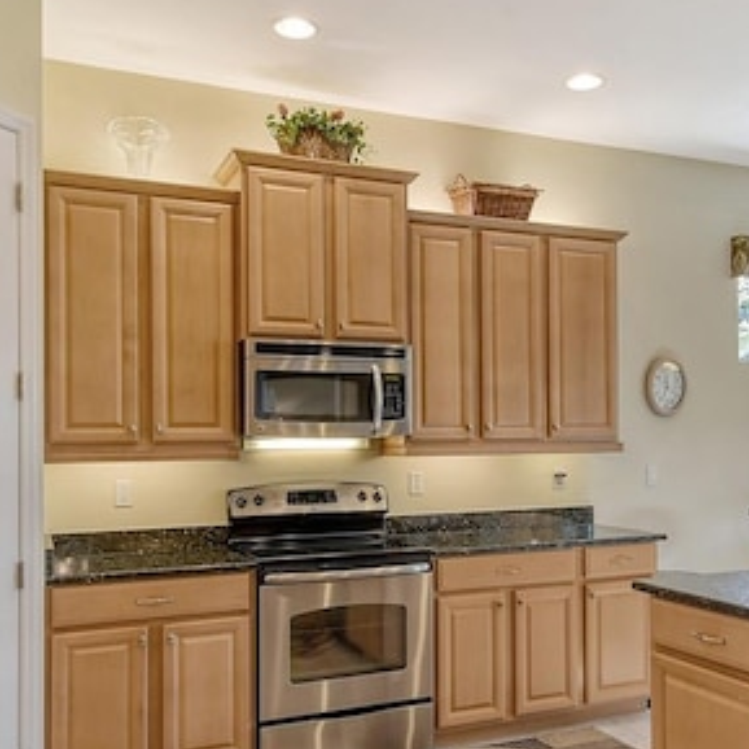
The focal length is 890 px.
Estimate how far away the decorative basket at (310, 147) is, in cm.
383.6
